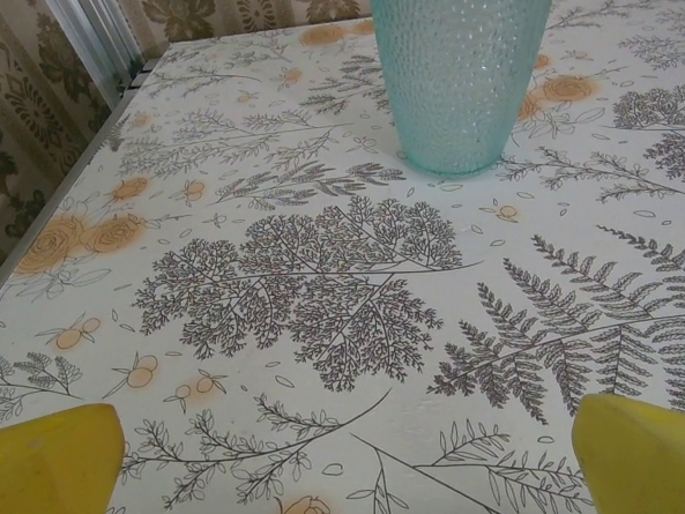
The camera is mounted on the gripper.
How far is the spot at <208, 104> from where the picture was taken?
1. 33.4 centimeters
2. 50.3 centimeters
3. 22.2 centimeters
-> 1.
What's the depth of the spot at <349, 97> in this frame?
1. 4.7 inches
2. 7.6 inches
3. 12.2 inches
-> 3.
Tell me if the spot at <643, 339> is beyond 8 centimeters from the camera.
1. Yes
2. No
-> 1.
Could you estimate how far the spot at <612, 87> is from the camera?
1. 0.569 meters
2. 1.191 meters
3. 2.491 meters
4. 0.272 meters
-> 4.
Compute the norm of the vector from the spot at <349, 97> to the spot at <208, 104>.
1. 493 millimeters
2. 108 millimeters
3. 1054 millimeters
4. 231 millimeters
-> 2.
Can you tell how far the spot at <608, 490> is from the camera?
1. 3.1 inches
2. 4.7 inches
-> 1.
